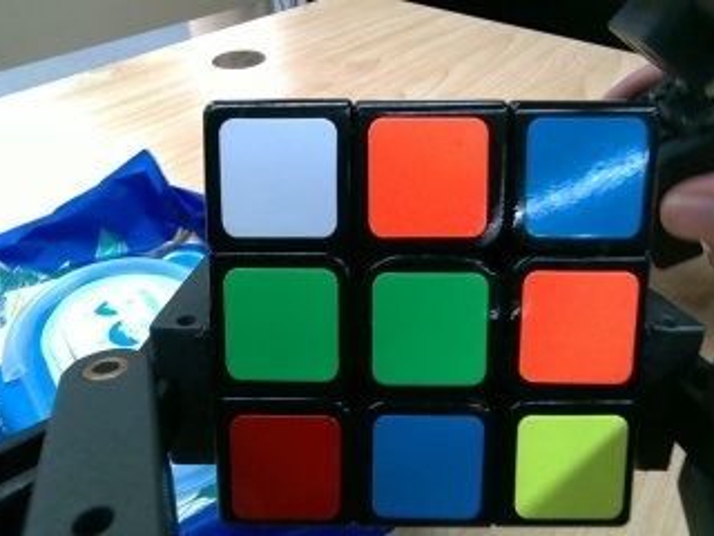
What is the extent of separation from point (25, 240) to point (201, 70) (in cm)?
26.6

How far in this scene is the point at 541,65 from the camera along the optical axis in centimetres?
42.9

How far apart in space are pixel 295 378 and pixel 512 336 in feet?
0.106

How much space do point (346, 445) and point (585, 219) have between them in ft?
0.156

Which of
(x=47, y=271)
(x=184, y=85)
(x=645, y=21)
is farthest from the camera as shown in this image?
(x=184, y=85)

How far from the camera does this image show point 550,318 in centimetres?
6.9

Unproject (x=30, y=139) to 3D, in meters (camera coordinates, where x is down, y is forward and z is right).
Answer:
(-0.091, 0.338, -0.232)

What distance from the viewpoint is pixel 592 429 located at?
72mm

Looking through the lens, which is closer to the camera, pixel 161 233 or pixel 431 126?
pixel 431 126

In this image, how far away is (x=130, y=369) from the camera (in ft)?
0.233

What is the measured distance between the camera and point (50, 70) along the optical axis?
1.366 meters

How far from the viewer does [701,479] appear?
0.068m

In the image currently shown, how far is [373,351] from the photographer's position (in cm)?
7.1

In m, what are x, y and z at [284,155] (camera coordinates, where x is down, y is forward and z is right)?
(-0.016, 0.068, -0.010)

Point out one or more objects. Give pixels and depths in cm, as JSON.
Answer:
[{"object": "cube", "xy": [429, 311], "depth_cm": 7.0}]

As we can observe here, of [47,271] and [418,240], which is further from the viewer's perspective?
[47,271]

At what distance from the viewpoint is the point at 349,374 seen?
72mm
